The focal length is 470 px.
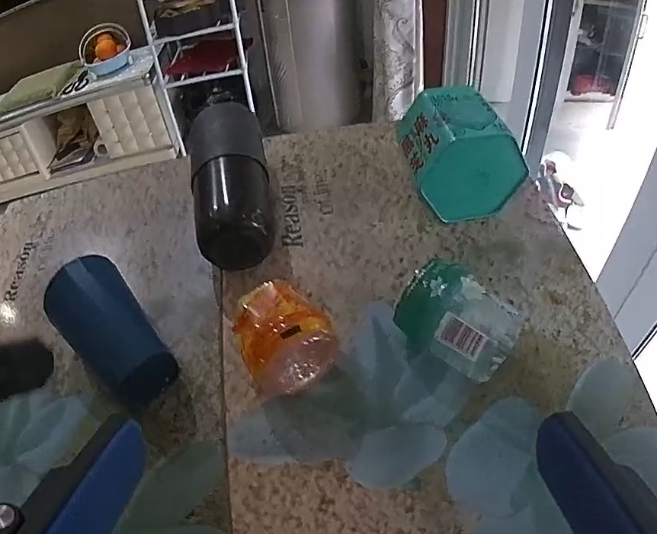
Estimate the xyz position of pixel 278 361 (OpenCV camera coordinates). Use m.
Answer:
(-0.032, 0.061, 0.296)

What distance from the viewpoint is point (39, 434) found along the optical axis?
324 mm

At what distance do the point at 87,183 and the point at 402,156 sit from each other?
0.394 meters

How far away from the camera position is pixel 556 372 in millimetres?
327

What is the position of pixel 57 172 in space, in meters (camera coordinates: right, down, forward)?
(-1.180, -0.417, 1.766)

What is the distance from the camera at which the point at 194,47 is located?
5.590ft

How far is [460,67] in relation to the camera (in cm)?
155.3

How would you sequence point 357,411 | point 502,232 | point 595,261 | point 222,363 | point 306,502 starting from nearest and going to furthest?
point 306,502
point 357,411
point 222,363
point 502,232
point 595,261

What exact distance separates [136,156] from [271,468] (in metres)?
1.724

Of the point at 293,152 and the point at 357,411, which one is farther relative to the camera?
the point at 293,152

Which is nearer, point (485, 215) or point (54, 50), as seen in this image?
point (485, 215)

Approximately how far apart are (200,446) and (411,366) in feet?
0.554

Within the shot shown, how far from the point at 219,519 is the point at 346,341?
0.167 metres

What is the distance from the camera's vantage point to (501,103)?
66.98 inches

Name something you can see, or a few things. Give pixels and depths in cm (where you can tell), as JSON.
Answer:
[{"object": "green-and-clear cup", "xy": [453, 319]}, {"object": "low white cabinet", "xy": [19, 151], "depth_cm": 163.4}, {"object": "white shelf rack", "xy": [229, 24], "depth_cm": 141.5}, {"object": "orange clear cup", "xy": [286, 338]}, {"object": "black cup", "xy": [229, 186], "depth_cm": 39.4}, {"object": "teal hexagonal cup", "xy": [461, 155], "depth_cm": 37.6}]

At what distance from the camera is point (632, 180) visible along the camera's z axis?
156.3 cm

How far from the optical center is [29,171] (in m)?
1.713

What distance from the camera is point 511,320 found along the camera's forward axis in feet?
0.952
